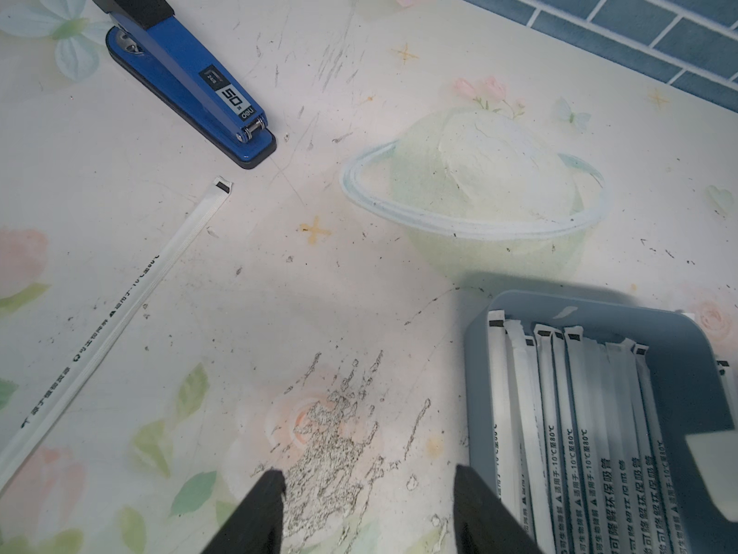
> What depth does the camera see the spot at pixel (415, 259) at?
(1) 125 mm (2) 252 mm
(2)
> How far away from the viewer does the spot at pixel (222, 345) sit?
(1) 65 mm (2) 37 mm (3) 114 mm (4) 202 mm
(4)
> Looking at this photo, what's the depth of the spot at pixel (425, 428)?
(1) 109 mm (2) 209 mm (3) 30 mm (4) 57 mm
(2)
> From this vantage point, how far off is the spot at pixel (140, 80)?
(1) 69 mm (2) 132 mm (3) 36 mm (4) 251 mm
(4)
